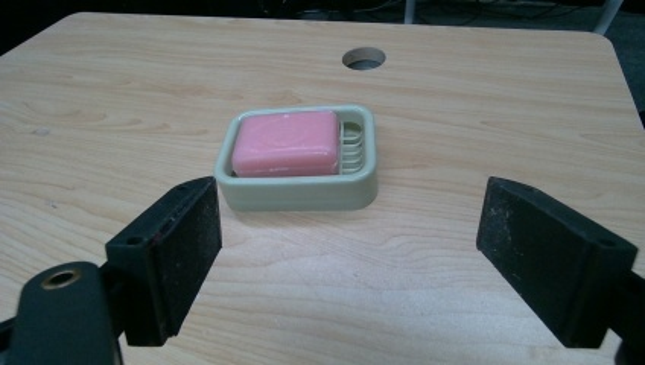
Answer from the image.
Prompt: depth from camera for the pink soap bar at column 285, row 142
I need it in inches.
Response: approx. 9.5 in

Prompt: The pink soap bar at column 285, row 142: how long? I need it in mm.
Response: approx. 77 mm

